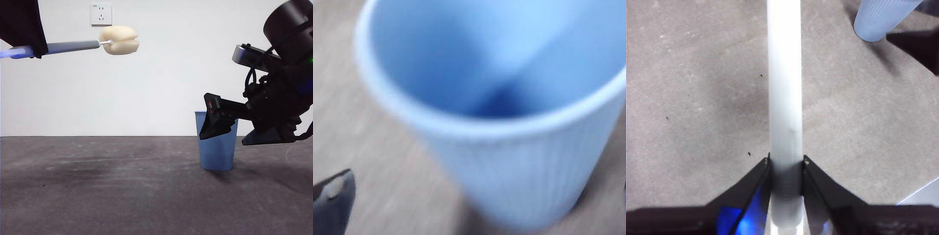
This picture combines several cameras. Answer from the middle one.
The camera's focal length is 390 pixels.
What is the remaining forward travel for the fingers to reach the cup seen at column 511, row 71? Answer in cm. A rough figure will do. 4
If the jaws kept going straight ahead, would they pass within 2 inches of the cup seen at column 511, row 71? Yes.
